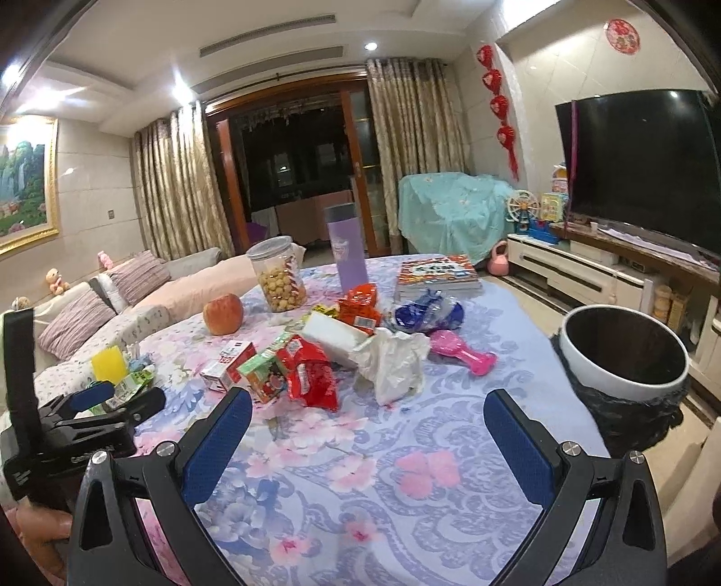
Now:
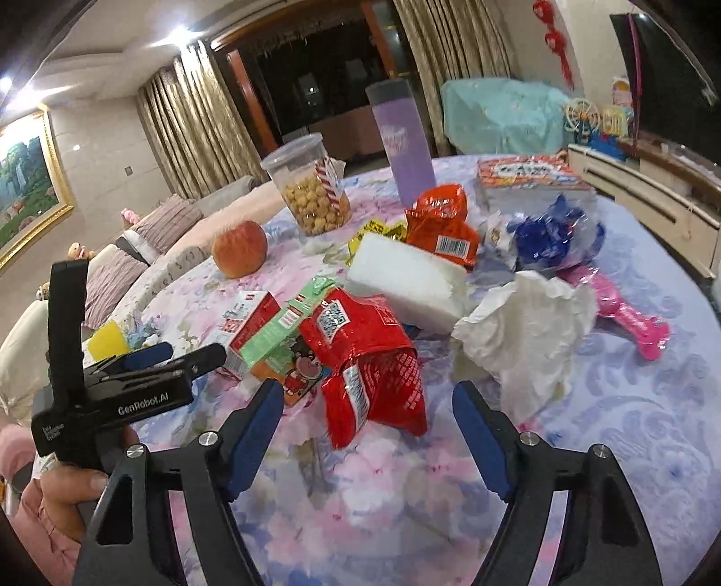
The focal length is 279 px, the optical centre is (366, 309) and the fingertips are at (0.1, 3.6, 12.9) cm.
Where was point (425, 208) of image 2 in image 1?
[352, 298]
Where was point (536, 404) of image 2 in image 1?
[392, 393]
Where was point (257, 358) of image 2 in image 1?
[250, 370]
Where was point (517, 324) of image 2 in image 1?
[378, 352]
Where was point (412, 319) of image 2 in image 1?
[334, 358]
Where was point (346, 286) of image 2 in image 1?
[301, 335]
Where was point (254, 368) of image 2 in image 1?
[248, 375]
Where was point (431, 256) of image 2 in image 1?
[349, 327]
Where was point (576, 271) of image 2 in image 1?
[437, 332]
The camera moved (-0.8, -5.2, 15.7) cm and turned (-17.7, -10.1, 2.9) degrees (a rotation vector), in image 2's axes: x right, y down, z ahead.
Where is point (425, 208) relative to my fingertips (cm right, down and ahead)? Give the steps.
Same point in image 1: (352, 298)
Lens distortion: too large to triangulate
Depth by eye ~ 23.8 cm
Right of the camera ~ 5.4 cm
Down from the camera ~ -9.3 cm
Offset = (right, down, depth) - fingertips = (5.4, -9.3, 23.8) - (0.1, 3.6, 12.9) = (5.3, -12.9, 10.9) cm
If I closed now, would that point be between the fingertips? no
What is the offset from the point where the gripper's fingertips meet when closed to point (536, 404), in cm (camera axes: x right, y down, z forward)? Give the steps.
Same point in image 1: (392, 393)
Lens distortion: too large to triangulate
Depth by eye ~ 11.8 cm
Right of the camera ~ 8.8 cm
Down from the camera ~ 4.9 cm
Offset = (right, down, depth) - fingertips = (8.8, 4.9, 11.8) - (0.1, 3.6, 12.9) = (8.7, 1.3, -1.1) cm
If I closed now, would that point be between the fingertips? no
